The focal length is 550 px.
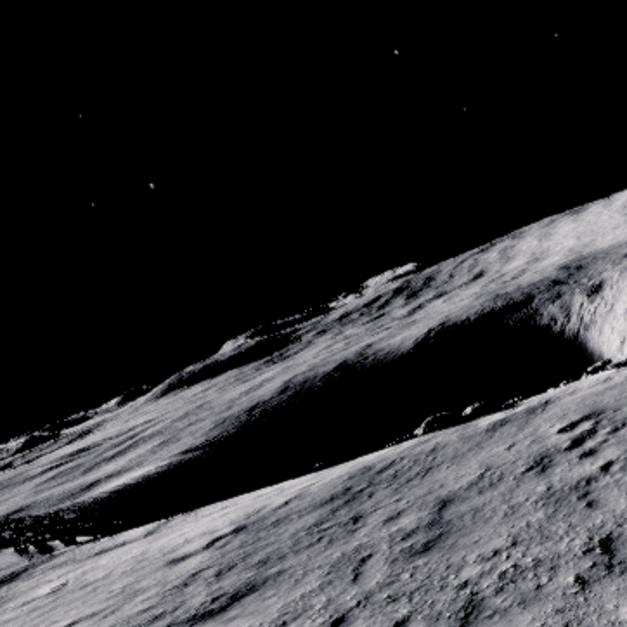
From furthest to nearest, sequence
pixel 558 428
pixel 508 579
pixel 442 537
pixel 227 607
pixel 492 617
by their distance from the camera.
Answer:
pixel 558 428, pixel 227 607, pixel 442 537, pixel 508 579, pixel 492 617

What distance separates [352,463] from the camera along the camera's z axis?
61.5 ft

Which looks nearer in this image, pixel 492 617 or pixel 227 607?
pixel 492 617

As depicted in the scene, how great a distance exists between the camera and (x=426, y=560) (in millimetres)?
8885

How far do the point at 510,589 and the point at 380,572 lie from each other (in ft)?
8.49

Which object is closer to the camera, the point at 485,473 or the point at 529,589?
the point at 529,589

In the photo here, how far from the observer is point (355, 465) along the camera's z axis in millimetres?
17872

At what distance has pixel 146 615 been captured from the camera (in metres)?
11.3

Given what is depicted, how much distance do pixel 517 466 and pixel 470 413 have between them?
743cm

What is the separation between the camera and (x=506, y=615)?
6.64 meters

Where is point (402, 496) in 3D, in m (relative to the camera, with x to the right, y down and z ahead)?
(2.09, 4.31, 12.39)

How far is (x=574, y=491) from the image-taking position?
930 centimetres

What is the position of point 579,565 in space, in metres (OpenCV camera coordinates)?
(3.63, 3.46, 7.09)

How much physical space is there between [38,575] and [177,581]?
30.5 ft

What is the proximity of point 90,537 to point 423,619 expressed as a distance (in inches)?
1000

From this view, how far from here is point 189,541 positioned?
15578 mm

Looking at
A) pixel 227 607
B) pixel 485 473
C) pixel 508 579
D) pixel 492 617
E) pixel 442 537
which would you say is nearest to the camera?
pixel 492 617

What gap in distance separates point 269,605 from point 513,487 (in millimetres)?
5171

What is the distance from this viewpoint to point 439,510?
10.8 metres

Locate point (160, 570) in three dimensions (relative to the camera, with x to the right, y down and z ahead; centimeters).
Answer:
(-401, 684, 1396)

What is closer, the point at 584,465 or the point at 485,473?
the point at 584,465

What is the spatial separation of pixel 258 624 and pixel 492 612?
4.18 meters

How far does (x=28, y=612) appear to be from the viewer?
14894 millimetres
